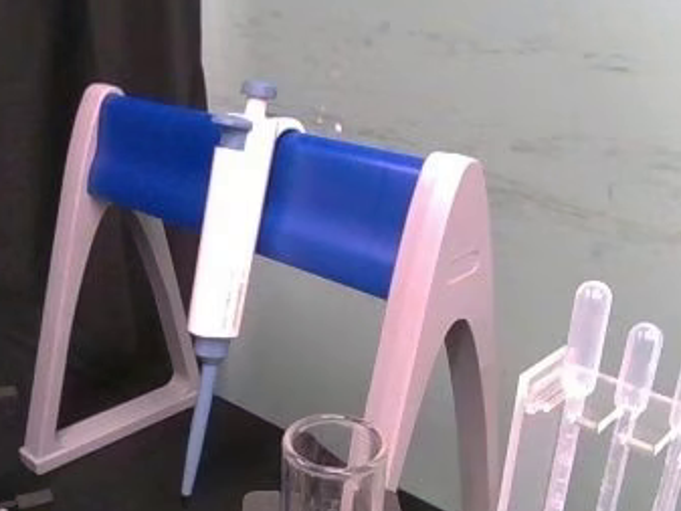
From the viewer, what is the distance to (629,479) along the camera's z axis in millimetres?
800

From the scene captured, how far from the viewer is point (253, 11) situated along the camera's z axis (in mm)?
909

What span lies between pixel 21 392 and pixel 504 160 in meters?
0.493

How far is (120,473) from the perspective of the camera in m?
0.574

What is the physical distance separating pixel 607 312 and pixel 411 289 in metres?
0.083

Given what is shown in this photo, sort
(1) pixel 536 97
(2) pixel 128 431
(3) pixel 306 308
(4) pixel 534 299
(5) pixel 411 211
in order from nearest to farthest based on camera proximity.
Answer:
(5) pixel 411 211
(2) pixel 128 431
(1) pixel 536 97
(4) pixel 534 299
(3) pixel 306 308

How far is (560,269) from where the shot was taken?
2.555ft

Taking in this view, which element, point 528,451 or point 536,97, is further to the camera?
point 536,97

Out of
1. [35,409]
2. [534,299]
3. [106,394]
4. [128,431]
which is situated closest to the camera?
[35,409]

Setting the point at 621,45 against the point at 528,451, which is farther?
the point at 621,45

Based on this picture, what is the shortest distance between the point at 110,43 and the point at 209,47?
0.488 ft

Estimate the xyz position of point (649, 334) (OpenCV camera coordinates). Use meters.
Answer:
(0.124, 0.032, 0.335)

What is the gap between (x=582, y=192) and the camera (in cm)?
74.4

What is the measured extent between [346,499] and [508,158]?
67.3 cm

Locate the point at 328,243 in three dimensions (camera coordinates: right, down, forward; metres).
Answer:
(-0.007, -0.006, 0.405)

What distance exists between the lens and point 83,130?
523 millimetres

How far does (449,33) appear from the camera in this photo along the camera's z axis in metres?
0.777

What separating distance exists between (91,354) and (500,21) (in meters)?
0.489

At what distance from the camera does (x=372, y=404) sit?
0.377 meters

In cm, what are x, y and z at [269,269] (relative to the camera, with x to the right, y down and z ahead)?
(-9.1, 1.8, 101.0)

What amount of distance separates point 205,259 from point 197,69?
0.555m

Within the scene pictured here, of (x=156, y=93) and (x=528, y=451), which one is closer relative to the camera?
(x=528, y=451)

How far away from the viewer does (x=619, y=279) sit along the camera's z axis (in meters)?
0.748
